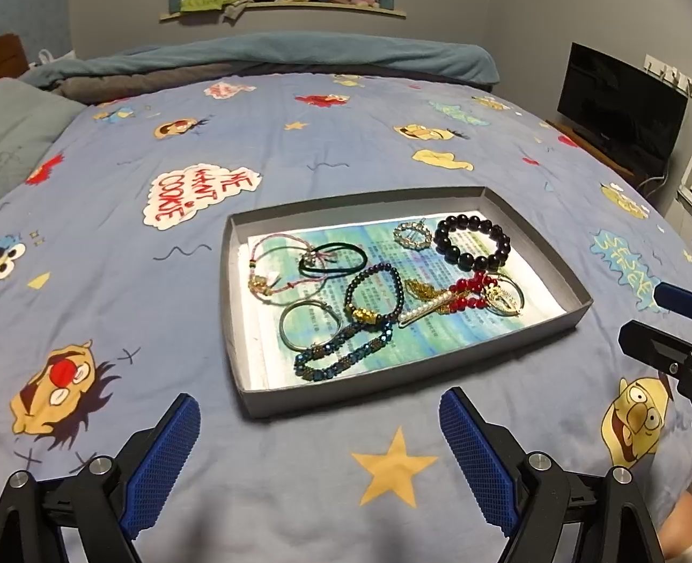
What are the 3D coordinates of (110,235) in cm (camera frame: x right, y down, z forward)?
(-26.6, -5.9, 30.4)

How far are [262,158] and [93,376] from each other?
1.215 feet

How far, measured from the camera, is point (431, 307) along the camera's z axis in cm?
25.9

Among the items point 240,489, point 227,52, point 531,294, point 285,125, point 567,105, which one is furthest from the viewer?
point 567,105

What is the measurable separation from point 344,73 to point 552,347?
3.657 ft

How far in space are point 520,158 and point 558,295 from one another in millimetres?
400

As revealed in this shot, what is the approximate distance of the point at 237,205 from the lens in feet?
1.16

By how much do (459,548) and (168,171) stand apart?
0.54 meters

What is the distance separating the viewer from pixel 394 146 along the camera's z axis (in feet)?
1.67

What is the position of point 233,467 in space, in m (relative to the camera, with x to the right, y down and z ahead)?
(-0.064, 0.107, 0.162)

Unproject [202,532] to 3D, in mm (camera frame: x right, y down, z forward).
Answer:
(-77, 137, 130)

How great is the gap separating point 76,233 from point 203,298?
226 mm

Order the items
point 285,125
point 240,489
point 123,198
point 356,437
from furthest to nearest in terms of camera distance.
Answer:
point 285,125, point 123,198, point 356,437, point 240,489

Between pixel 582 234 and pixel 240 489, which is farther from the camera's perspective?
pixel 582 234

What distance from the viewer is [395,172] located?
0.44 meters

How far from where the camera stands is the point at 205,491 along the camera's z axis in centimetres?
14.7

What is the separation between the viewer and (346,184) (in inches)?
15.84

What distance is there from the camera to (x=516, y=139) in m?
0.64

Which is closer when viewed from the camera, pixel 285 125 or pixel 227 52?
pixel 285 125

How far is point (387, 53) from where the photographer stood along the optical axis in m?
0.99

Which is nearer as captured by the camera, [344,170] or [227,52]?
[344,170]

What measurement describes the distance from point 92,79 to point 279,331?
1.20m

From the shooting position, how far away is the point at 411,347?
23.4 centimetres
